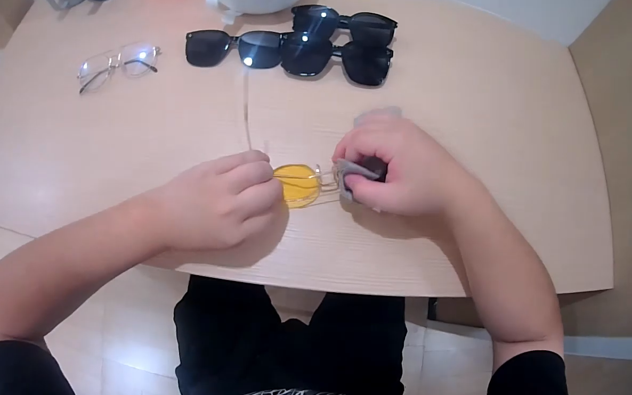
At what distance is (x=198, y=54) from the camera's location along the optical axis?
1.283ft

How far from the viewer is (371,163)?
325 mm

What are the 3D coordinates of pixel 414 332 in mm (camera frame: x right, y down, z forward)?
(348, 475, 1051)

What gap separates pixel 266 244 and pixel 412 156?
0.160 meters

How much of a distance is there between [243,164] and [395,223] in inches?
7.29

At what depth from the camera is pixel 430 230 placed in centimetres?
36.4

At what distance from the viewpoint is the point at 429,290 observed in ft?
1.125

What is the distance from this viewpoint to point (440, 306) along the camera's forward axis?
102.6 centimetres

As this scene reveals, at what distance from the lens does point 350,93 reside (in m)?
0.402

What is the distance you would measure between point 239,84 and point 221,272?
231 millimetres

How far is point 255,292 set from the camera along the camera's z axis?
25.94 inches

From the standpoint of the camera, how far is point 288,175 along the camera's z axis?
359 mm

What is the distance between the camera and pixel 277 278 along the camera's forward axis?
1.100 ft

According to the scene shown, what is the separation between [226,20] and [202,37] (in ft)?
0.143

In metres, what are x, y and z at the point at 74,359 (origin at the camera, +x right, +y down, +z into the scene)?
(-1.004, 0.681, 0.964)

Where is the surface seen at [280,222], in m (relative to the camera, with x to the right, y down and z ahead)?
(-0.036, 0.025, 0.328)

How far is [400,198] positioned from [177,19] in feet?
1.328
